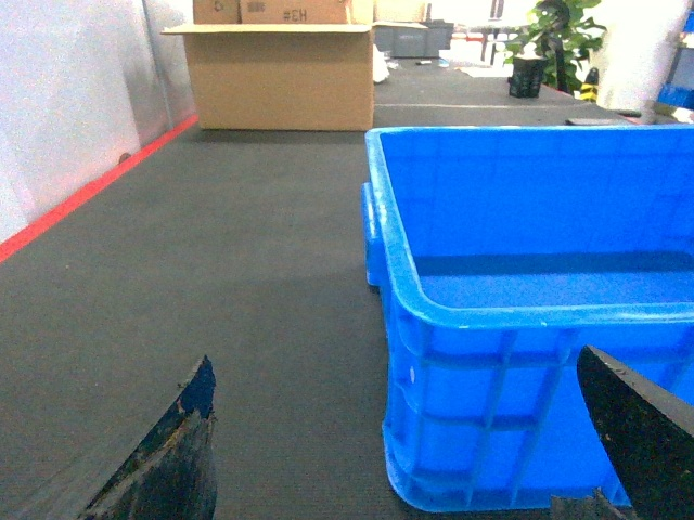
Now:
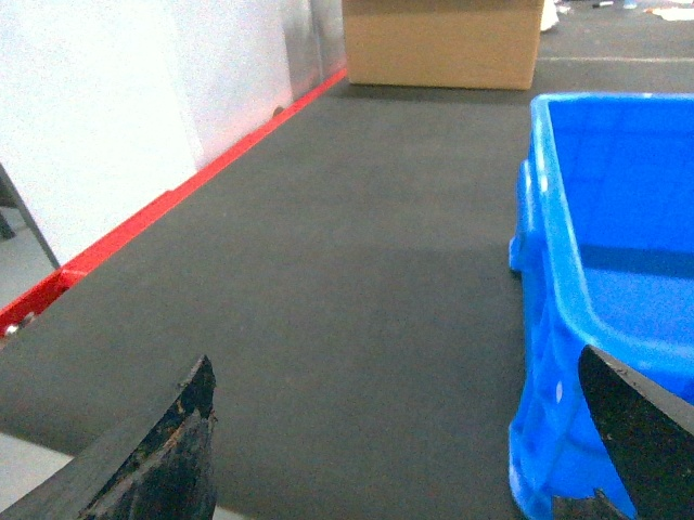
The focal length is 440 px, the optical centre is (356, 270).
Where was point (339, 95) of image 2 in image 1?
[191, 140]
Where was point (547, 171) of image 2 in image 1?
[381, 188]
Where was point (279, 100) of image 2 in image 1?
[124, 146]
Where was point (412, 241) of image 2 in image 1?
[276, 271]
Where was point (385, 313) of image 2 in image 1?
[255, 343]
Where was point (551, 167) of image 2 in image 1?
[385, 185]
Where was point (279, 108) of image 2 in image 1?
[125, 155]
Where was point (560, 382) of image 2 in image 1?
[411, 367]
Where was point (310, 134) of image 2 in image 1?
[162, 179]
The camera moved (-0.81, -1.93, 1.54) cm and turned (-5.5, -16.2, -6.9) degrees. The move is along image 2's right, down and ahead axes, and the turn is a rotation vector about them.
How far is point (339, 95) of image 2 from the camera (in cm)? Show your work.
In image 1: (191, 140)
Lens distortion: small
Without the rotation = (191, 140) rotated by (5.5, 16.2, 6.9) degrees = (338, 90)
Shift in y = 90 - 95 = -5 px, too small to triangulate
Depth by eye ≈ 113.5 cm
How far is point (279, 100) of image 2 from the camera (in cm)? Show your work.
In image 1: (124, 146)
Lens distortion: small
Without the rotation = (124, 146) rotated by (5.5, 16.2, 6.9) degrees = (278, 95)
Shift in y = 95 - 100 = -5 px, too small to triangulate
Depth by eye ≈ 106.3 cm
